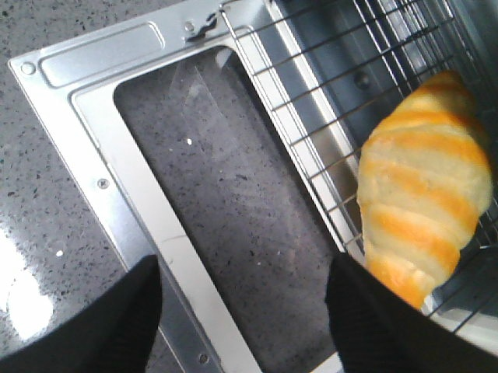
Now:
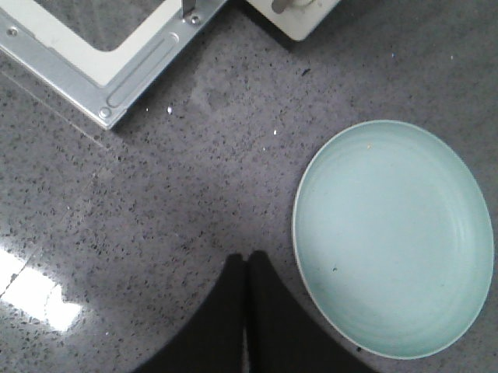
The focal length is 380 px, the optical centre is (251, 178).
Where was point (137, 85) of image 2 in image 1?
out of view
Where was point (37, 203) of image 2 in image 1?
out of view
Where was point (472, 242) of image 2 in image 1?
out of view
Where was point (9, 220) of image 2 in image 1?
out of view
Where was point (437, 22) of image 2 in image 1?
out of view
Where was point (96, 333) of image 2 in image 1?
out of view
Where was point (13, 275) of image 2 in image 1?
out of view
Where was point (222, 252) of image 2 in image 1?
out of view
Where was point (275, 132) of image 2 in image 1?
out of view
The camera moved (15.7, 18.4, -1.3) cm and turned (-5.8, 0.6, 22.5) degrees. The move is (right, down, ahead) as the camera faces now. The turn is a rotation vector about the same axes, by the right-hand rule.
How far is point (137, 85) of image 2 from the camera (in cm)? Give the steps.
Same point in image 1: out of view, so can't triangulate
Estimated depth ≈ 27.0 cm
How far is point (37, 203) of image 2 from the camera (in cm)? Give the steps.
Same point in image 1: out of view, so can't triangulate
Estimated depth ≈ 26.5 cm
